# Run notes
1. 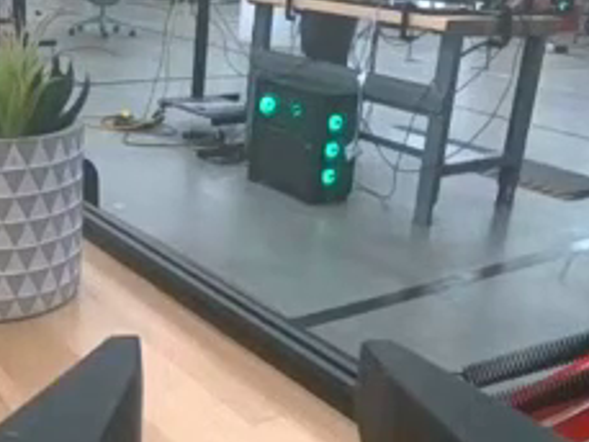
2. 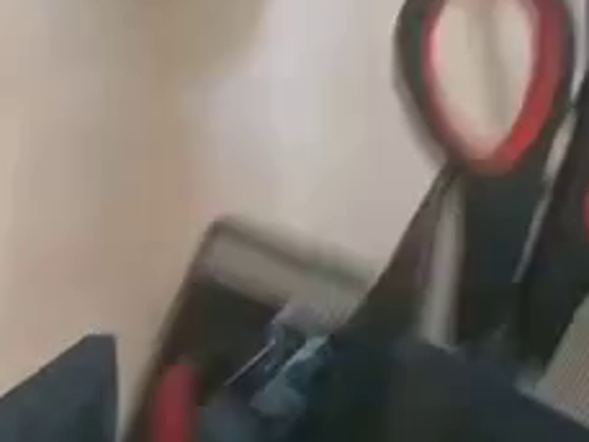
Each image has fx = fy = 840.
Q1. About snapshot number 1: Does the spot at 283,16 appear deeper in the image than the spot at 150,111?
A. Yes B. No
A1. B. No

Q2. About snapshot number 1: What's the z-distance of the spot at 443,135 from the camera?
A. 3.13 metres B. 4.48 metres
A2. A. 3.13 metres

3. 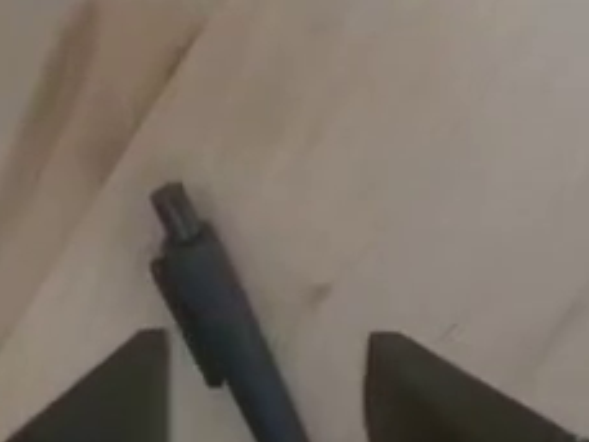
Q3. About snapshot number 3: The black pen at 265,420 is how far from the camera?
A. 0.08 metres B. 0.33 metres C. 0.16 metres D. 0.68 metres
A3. C. 0.16 metres

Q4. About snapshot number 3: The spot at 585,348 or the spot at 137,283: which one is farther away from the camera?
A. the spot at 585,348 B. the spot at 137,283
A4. A. the spot at 585,348

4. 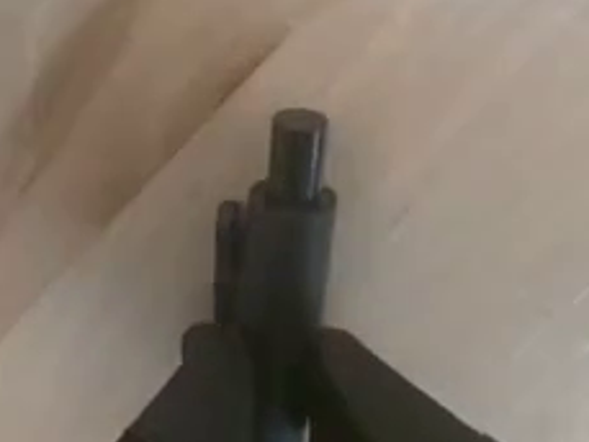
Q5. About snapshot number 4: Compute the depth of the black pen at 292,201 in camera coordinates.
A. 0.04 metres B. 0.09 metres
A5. B. 0.09 metres

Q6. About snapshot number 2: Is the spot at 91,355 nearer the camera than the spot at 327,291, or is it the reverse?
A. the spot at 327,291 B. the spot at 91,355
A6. B. the spot at 91,355

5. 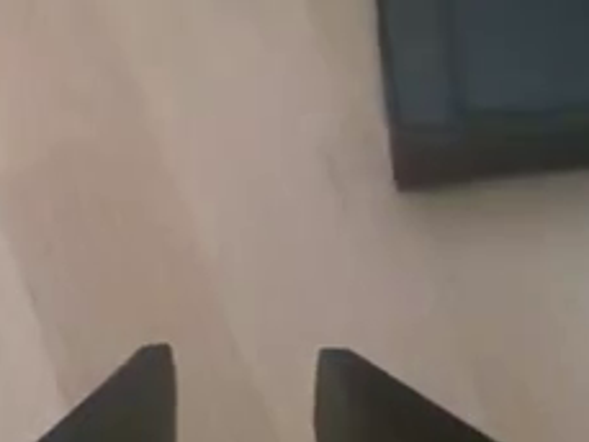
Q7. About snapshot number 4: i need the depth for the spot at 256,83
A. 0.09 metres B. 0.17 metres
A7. A. 0.09 metres

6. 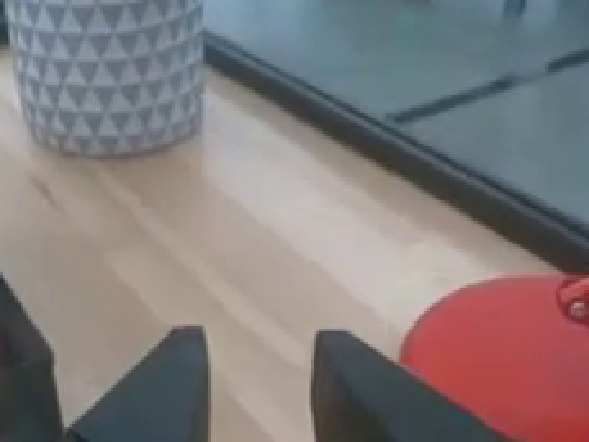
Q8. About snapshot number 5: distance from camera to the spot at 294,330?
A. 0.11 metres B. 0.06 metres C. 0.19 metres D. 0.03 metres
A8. C. 0.19 metres

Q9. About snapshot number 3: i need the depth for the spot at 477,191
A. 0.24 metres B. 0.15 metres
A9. B. 0.15 metres

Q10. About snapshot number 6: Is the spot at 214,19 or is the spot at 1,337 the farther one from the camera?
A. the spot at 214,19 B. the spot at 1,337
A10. A. the spot at 214,19

